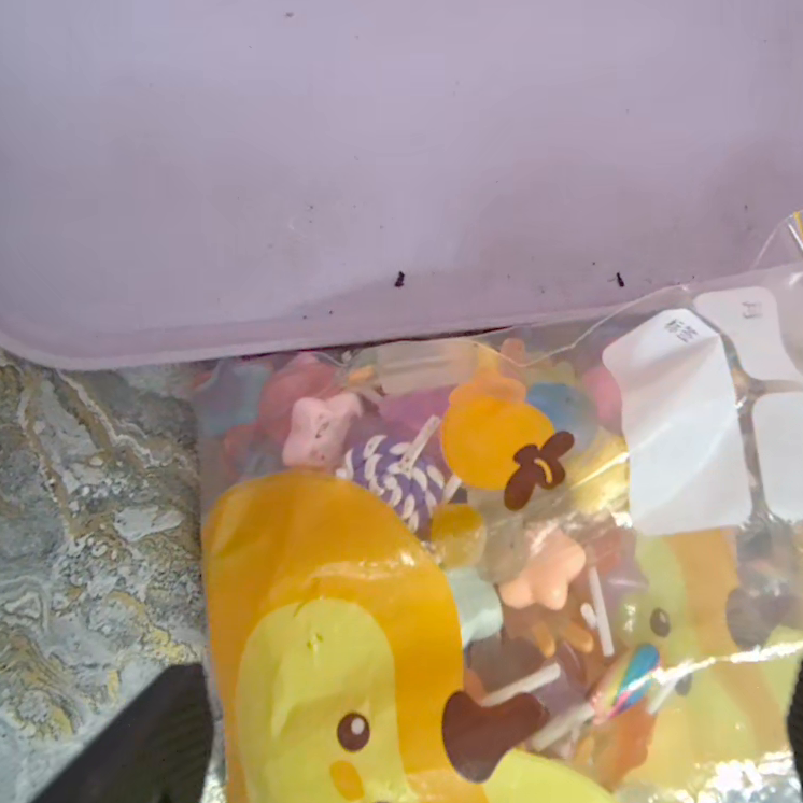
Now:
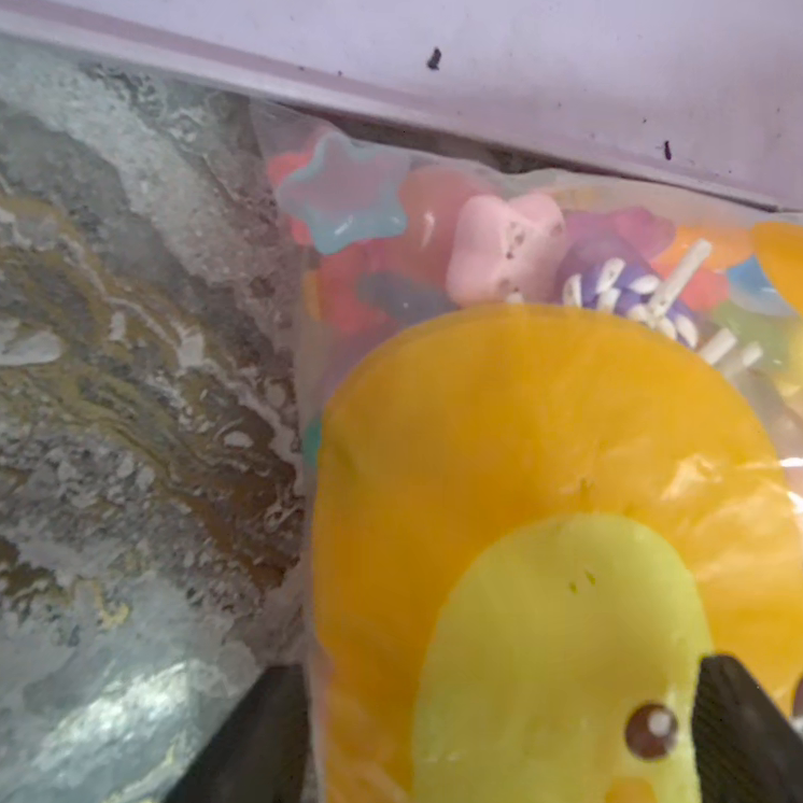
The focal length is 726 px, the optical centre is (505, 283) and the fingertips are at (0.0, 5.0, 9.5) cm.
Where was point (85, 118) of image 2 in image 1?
[180, 385]
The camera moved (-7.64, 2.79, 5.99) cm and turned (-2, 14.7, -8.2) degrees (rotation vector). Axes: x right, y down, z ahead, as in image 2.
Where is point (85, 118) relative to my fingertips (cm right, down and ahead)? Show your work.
Match in image 1: (180, 385)
Lens distortion: small, but non-square pixels can throw off triangulation
Depth by eye ≈ 11.5 cm
Right of the camera ≈ -6.7 cm
Down from the camera ≈ -2.4 cm
From the fingertips = (right, down, depth) - fingertips = (-6.7, -2.4, 11.5) - (0.0, 5.0, 9.5) = (-6.7, -7.4, 2.0) cm
Would the fingertips close on that exact spot? no
